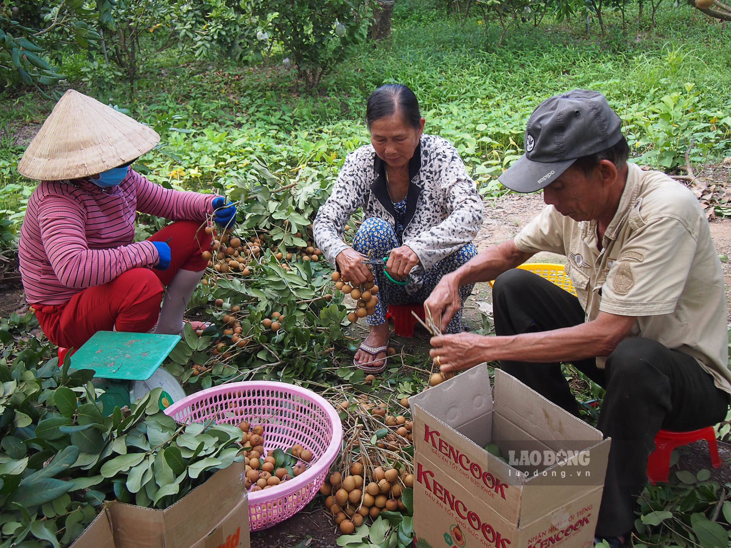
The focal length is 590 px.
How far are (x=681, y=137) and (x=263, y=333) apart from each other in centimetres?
353

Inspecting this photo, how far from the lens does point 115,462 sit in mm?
1474

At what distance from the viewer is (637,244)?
1.54m

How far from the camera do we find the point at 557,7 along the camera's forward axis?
317 inches

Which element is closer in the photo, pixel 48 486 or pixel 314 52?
pixel 48 486

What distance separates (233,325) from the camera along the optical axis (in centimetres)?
279

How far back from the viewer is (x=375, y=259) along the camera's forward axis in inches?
95.3

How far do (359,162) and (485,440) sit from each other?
128cm

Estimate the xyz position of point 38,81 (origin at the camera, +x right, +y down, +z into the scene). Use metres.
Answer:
(-1.51, -0.89, 2.74)

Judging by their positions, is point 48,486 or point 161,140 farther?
point 161,140

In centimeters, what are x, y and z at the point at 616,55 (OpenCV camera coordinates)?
(313, -273, 741)

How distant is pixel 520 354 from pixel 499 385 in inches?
5.4

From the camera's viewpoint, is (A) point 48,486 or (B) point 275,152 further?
(B) point 275,152

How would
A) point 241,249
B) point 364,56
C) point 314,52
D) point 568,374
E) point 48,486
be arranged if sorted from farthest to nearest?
point 364,56, point 314,52, point 241,249, point 568,374, point 48,486

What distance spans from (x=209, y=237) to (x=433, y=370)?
1184 millimetres

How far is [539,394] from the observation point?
1.68 meters

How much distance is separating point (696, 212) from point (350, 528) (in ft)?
4.33

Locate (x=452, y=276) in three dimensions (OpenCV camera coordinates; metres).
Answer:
(0.31, 0.01, 2.09)

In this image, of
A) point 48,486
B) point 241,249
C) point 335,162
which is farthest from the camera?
point 335,162

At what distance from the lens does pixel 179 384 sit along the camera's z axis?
2252 mm

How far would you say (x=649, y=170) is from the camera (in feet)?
5.79

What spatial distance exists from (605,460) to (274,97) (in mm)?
6216

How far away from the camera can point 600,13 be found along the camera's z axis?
8.83m
